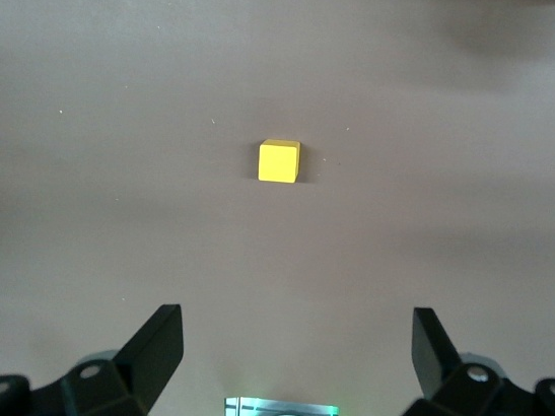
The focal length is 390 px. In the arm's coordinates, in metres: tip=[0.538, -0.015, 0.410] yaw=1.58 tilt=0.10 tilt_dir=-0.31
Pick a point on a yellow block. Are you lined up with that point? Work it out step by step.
Yellow block: at (278, 154)
Where the gripper would land: (326, 154)
Offset right in the image ≈ -0.061 m
Offset up in the image ≈ 0.009 m
Image right, in the arm's axes = (cos(yaw), sin(yaw)) = (cos(1.58), sin(1.58)) = (-0.009, 1.000)
Image up, in the arm's axes = (-sin(yaw), cos(yaw)) = (-1.000, -0.009)
Move = offset right × image right + offset up × image up = -0.061 × (-0.009, 1.000) + 0.009 × (-1.000, -0.009) = (-0.008, -0.061) m
Goal = tip + move = (0.538, -0.015) + (-0.008, -0.061) = (0.530, -0.076) m
Length of the move = √((-0.008)² + (-0.061)²) = 0.062 m
Lined up (within 0.02 m)? 0.062 ≥ 0.02, so no
